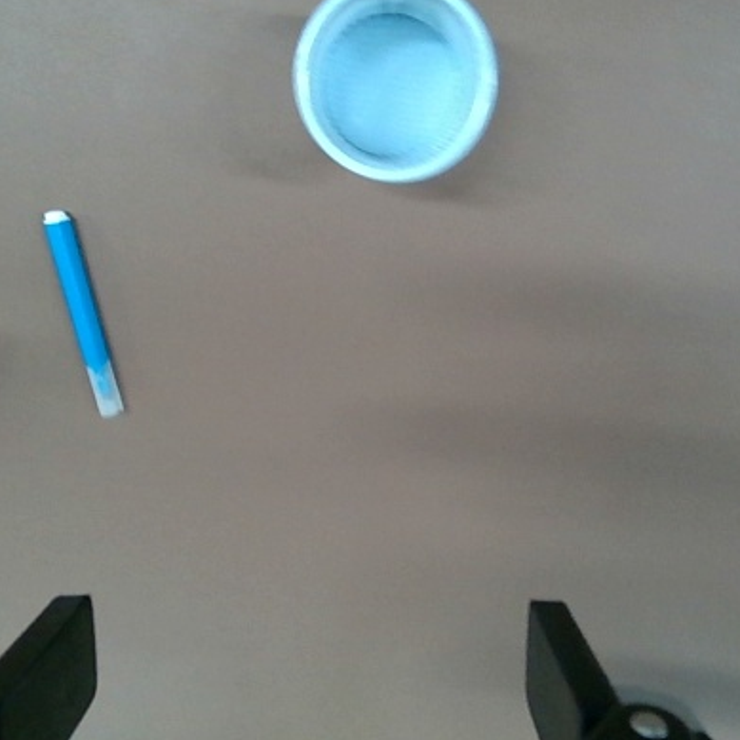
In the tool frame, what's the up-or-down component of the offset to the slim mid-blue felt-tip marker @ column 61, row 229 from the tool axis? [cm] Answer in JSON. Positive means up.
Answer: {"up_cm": 10.0}
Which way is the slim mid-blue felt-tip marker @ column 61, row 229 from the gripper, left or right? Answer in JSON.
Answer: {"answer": "left"}
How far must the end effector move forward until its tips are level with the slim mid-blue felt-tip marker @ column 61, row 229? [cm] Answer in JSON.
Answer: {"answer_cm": 28.7}
